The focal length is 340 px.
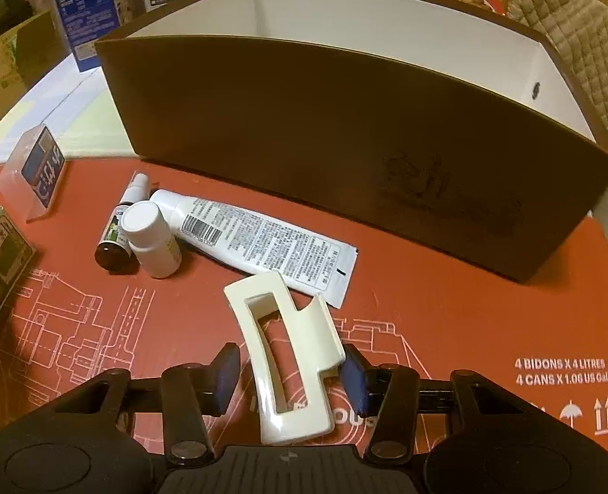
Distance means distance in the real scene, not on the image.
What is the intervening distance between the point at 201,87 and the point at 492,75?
312 mm

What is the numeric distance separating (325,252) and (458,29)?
0.956 ft

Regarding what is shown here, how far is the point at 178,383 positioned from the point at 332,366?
0.066 metres

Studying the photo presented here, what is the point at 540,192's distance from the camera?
0.486 feet

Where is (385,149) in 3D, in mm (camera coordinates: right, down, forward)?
(44, -53, 176)

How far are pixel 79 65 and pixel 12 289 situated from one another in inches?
16.19

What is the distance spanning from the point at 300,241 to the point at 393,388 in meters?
0.143

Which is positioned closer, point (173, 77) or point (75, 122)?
point (173, 77)

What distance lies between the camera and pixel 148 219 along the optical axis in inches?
6.95

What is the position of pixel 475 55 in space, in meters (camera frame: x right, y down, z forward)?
(0.189, -0.212, 0.298)

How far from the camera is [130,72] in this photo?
0.645 feet

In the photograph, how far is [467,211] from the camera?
0.604ft

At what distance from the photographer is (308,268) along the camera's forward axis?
0.206 m

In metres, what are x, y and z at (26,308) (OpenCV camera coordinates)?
(-0.205, 0.042, 0.188)

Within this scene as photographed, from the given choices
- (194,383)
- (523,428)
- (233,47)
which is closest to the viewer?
(523,428)

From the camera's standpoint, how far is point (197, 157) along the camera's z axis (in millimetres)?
248

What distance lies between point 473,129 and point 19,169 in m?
0.319

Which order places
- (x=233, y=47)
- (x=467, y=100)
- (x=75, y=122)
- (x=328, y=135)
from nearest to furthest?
1. (x=467, y=100)
2. (x=233, y=47)
3. (x=328, y=135)
4. (x=75, y=122)

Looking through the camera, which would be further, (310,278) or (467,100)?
(310,278)

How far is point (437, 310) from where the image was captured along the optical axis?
197 millimetres

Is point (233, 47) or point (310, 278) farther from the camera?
point (310, 278)

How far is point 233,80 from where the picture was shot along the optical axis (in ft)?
0.581

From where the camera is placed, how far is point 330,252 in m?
0.214
